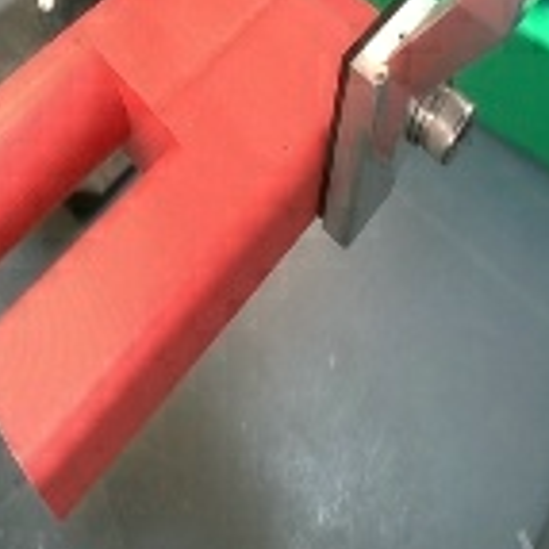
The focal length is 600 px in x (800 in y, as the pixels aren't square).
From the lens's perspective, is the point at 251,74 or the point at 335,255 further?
the point at 335,255

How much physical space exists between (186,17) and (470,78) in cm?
20.9

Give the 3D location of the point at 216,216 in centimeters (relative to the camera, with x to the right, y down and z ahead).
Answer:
(-1.2, -0.9, 11.9)

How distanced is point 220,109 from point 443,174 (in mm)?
200

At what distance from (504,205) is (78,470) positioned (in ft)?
0.81

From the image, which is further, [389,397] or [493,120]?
[493,120]

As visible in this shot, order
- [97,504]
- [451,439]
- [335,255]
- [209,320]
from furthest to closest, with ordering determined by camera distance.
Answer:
1. [335,255]
2. [451,439]
3. [97,504]
4. [209,320]

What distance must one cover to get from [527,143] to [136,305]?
0.836 feet

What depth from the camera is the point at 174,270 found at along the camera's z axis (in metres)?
0.11

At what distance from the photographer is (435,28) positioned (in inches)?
4.17

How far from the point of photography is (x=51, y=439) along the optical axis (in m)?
0.10

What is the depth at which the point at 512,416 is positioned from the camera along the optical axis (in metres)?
0.26

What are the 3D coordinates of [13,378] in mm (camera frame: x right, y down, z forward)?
(-46, 14, 103)

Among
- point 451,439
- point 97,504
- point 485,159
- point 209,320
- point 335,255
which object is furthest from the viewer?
point 485,159

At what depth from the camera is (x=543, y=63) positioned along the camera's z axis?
281 millimetres

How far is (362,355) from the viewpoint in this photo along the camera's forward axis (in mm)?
260

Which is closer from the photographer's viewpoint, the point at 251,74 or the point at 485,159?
the point at 251,74

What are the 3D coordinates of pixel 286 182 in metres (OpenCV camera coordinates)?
(0.002, -0.014, 0.125)

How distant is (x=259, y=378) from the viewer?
0.25m

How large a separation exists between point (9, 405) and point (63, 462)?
12mm

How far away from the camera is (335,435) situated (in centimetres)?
24.5

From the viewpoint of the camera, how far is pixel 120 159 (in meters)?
0.28

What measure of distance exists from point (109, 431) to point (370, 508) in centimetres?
14.8
